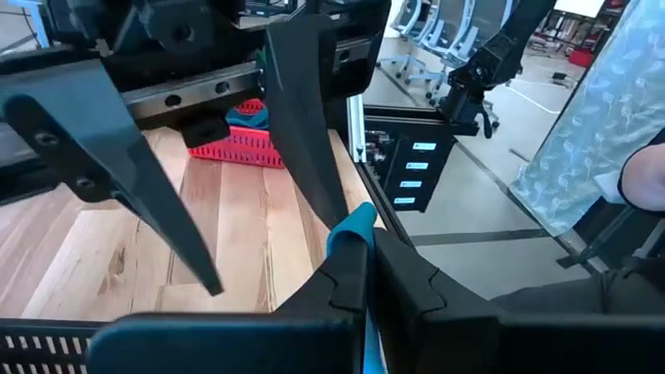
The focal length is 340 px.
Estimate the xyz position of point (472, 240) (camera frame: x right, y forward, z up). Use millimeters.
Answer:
(710, 1730, -262)

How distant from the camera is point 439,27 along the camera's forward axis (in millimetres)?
3330

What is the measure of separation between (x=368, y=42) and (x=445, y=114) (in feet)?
1.737

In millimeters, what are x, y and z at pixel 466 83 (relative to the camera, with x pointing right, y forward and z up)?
(233, 594, 188)

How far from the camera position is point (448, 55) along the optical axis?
3.218m

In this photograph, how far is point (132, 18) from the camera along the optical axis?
0.382 ft

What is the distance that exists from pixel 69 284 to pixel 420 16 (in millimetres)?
3995

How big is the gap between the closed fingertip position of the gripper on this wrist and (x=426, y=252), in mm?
1569

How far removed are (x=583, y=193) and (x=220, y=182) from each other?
2.094 m

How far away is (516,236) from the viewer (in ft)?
6.019

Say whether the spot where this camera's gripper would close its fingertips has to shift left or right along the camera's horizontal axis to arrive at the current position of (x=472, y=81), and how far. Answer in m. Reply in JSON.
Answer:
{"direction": "right", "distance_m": 0.231}

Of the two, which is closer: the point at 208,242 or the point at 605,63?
the point at 208,242

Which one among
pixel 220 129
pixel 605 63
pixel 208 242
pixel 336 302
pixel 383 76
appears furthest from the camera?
pixel 383 76

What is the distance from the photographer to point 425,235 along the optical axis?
67.00 inches

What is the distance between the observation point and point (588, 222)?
72.08 inches

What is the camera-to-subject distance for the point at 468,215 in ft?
6.274

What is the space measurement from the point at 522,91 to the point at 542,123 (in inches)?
41.99

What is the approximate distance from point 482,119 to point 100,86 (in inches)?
26.11

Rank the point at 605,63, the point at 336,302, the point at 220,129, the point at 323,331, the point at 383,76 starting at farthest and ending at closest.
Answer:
the point at 383,76 → the point at 605,63 → the point at 220,129 → the point at 336,302 → the point at 323,331

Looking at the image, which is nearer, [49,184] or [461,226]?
[49,184]

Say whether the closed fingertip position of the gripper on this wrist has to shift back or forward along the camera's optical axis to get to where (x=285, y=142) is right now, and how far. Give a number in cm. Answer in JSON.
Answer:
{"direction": "forward", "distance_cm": 2.4}

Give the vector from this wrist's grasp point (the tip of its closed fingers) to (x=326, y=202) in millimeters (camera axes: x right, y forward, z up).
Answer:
(-13, 2, 15)

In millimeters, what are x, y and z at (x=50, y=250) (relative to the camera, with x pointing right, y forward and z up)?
(-247, 289, -53)

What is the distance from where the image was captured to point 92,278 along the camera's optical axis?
274 millimetres

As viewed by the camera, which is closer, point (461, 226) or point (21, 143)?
point (21, 143)

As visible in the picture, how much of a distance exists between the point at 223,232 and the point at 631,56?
2215 millimetres

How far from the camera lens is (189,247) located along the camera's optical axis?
9.5 centimetres
